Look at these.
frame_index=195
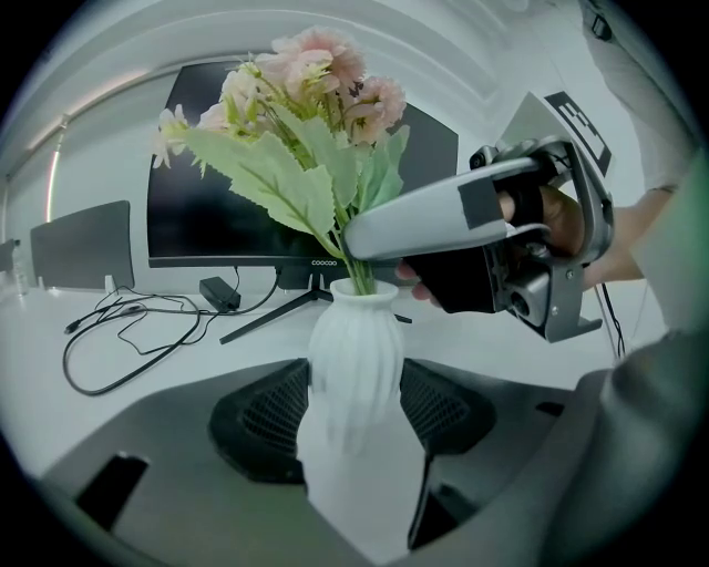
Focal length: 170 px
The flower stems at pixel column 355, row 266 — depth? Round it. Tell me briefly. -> Around 0.09 m.
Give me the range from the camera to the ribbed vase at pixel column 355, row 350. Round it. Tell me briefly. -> Depth: 0.08 m.
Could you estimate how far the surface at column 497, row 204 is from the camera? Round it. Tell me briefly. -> I'd say 0.05 m.
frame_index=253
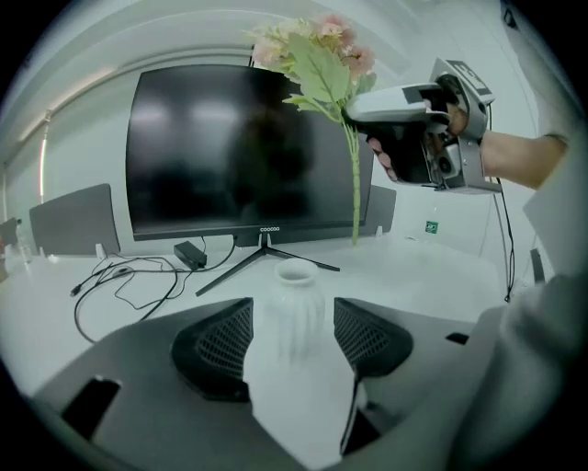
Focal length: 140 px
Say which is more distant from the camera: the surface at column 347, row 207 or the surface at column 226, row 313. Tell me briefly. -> The surface at column 347, row 207.
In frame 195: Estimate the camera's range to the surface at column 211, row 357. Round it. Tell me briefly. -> 0.17 m, roughly.
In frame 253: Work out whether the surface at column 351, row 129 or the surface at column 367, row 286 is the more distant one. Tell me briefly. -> It's the surface at column 367, row 286.
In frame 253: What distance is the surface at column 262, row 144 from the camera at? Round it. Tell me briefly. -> Roughly 0.24 m from the viewpoint.
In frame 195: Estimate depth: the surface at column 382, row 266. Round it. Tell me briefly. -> 0.33 m, roughly.
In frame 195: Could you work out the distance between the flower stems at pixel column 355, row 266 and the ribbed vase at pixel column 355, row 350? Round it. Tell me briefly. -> Best guess: 0.04 m.
